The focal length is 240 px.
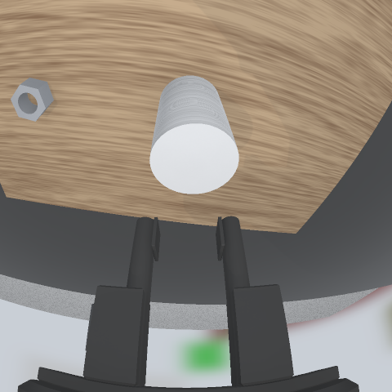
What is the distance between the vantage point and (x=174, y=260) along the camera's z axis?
14.85 inches

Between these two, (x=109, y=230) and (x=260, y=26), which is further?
(x=109, y=230)

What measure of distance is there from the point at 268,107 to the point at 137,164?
13.6 centimetres

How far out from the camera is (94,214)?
11.21 inches

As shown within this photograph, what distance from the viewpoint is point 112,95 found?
17.4 cm

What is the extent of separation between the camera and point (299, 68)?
163 millimetres

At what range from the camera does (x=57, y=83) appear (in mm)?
159

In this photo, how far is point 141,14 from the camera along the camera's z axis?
0.424ft

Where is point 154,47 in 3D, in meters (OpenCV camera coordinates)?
(-0.029, -0.110, 0.149)

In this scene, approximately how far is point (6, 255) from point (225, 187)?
463mm

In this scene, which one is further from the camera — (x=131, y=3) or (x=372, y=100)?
(x=372, y=100)

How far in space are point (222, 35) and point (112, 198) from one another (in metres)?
0.205

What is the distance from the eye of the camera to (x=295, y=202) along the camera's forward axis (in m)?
0.285

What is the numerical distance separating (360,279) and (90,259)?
722 millimetres

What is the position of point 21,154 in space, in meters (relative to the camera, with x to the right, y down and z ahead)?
(-0.189, -0.046, 0.205)

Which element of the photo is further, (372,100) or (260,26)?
(372,100)

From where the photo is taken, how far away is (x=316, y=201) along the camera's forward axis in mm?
286

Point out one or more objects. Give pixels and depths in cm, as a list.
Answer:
- cylinder (192, 138): 11.9 cm
- nut (26, 103): 16.0 cm
